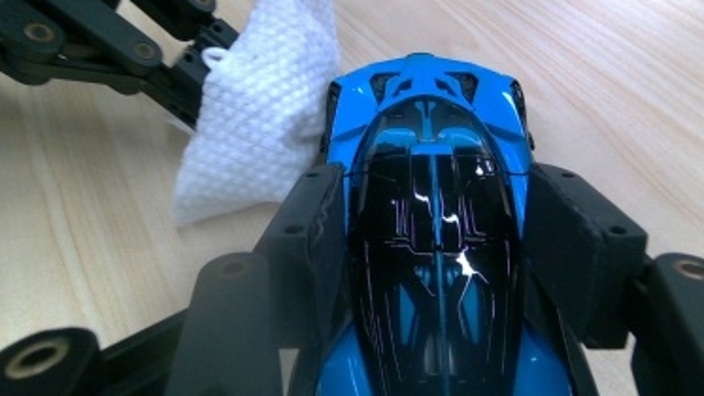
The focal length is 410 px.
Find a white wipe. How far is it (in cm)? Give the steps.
Pixel: (251, 149)
Opposite edges: (205, 82), (323, 108)
Size in pixels = sqrt((323 - 205)**2 + (108 - 82)**2) = 121 px
True size ~ 3.7 cm
Distance from the camera = focal length * true size / size in pixels = 410 * 3.7 / 121 = 12.5 cm
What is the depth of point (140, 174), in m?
0.152
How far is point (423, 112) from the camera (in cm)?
13.4
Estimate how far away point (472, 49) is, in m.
0.187
